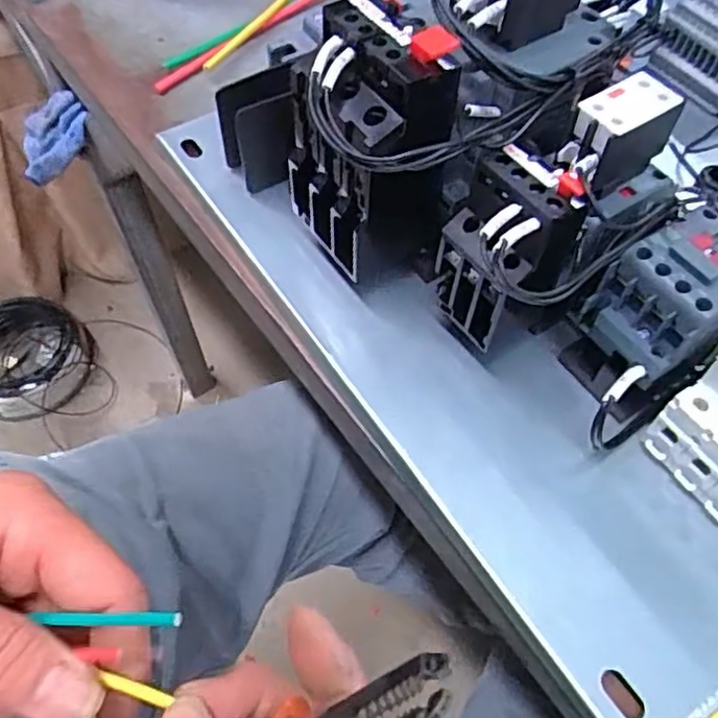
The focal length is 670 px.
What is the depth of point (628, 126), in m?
0.279
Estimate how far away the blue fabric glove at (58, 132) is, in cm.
61.0
